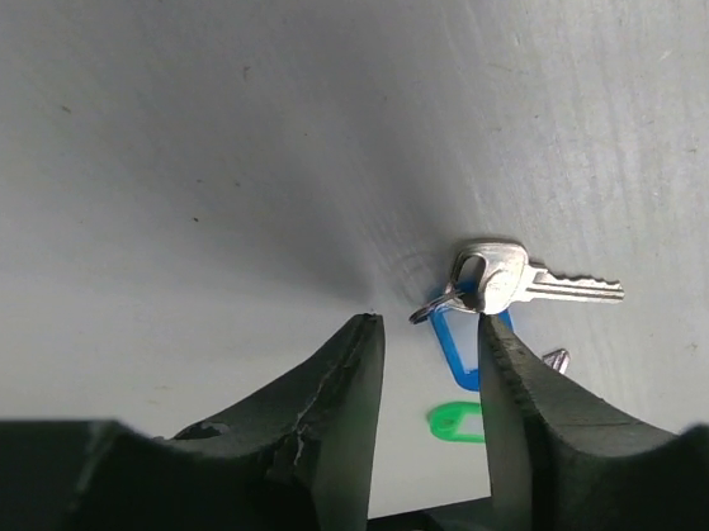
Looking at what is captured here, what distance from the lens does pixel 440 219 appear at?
13.8 centimetres

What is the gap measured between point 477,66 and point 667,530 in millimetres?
96

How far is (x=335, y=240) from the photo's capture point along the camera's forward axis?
14.6 centimetres

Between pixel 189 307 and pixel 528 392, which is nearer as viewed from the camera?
pixel 528 392

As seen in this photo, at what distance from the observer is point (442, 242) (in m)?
0.144

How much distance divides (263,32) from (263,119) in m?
0.019

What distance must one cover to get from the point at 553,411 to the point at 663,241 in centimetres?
8.5

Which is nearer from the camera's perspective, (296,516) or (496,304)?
(296,516)

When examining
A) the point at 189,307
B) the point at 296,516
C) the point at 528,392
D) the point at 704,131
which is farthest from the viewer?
the point at 189,307

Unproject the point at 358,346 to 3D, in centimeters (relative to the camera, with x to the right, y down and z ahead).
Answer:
(0.1, 1.7, 11.6)

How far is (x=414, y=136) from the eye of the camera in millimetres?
121

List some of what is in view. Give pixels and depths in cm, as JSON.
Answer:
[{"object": "blue-tagged key", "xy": [499, 278], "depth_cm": 14.7}]

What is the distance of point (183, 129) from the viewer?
0.125 metres

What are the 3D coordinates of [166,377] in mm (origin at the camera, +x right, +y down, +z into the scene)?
(-63, 38, 198)

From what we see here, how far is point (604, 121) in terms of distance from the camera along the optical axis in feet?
0.373

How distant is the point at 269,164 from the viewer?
0.426 feet

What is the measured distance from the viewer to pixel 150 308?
6.74 inches

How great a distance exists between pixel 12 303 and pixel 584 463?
6.94 inches
